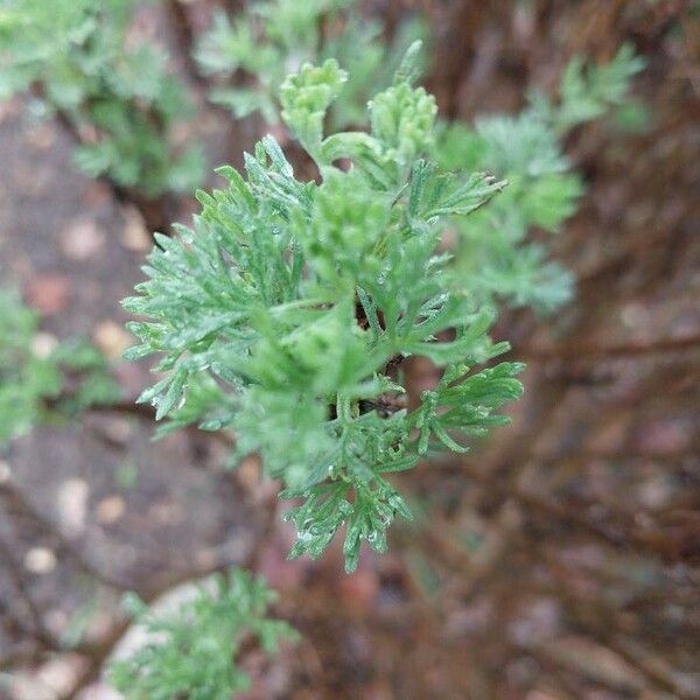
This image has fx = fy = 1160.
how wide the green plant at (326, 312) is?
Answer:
0.068 meters
